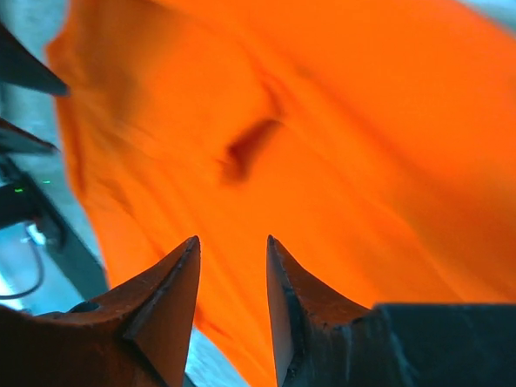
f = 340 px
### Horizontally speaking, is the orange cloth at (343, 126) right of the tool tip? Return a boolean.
True

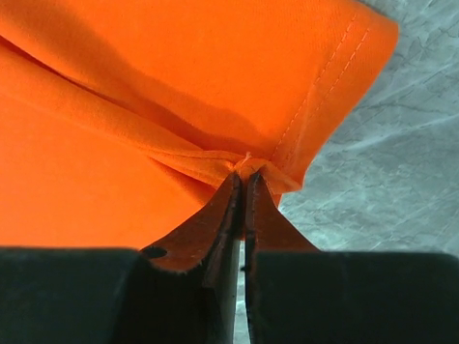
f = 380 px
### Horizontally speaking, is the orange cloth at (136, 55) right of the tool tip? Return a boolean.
False

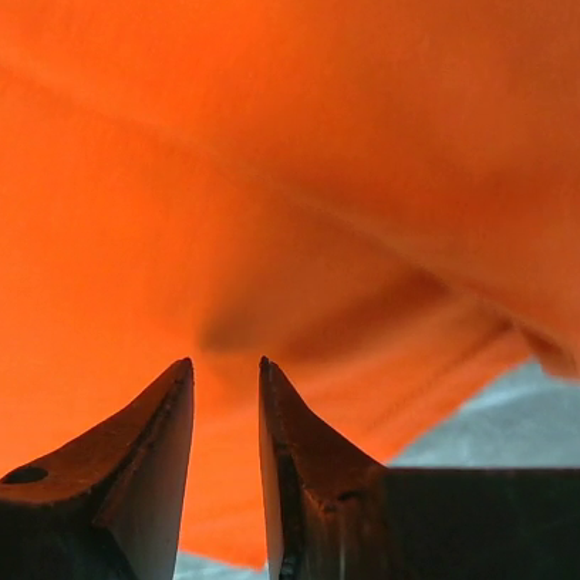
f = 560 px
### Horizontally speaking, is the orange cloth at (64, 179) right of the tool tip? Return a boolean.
False

